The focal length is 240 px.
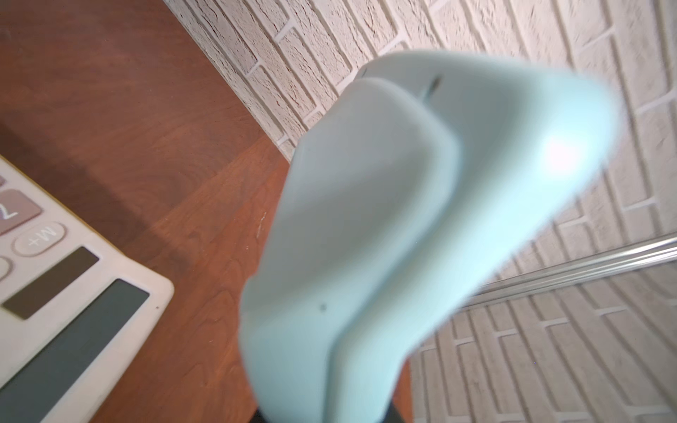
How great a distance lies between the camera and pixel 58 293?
110 mm

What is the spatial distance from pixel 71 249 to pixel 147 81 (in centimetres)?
30.8

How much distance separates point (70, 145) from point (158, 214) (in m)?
0.095

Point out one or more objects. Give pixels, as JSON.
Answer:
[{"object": "pale blue calculator", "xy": [384, 220]}]

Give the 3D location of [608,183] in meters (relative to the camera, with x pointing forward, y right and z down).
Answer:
(0.437, 0.519, -0.041)

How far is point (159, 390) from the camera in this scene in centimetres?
20.7

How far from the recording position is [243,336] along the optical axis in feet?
0.213

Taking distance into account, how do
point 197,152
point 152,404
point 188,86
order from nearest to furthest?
1. point 152,404
2. point 197,152
3. point 188,86

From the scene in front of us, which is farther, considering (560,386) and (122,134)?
(560,386)

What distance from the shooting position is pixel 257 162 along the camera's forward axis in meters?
0.451

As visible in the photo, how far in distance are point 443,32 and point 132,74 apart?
0.478 meters

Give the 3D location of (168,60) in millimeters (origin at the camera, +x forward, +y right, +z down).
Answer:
(381, -254, -219)

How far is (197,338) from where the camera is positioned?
247 mm

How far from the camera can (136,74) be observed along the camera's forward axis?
32.3 centimetres

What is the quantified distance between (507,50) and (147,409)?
25.07 inches

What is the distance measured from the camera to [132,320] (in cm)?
12.5

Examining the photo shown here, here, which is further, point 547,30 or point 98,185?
point 547,30

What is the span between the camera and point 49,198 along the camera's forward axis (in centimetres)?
12.1
